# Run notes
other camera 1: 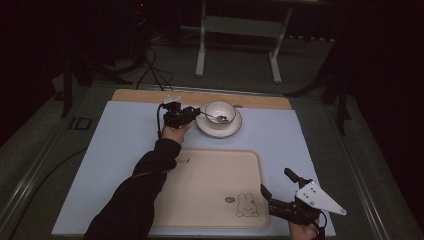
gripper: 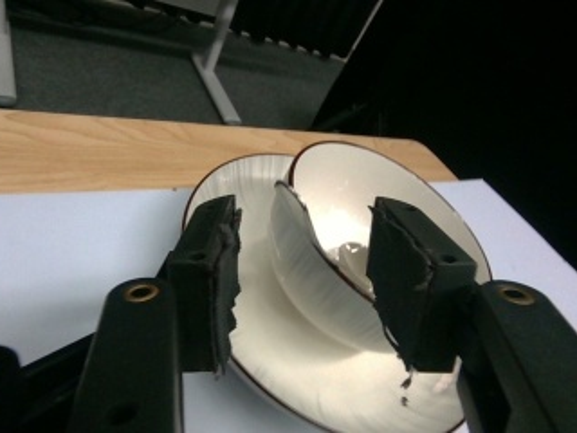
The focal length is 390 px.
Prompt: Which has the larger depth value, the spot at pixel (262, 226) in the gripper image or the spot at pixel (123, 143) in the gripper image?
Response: the spot at pixel (123, 143) in the gripper image

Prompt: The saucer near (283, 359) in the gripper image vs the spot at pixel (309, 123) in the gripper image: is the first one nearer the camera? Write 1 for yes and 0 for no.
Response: 1

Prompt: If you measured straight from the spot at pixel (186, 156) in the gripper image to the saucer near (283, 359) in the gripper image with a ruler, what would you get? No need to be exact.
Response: 18 centimetres

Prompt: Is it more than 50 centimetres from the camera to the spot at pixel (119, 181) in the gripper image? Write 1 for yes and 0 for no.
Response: 0

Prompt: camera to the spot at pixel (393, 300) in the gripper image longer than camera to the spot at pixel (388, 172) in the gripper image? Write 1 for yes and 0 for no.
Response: 0

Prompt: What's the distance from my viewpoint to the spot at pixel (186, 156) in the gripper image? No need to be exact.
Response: 30 centimetres

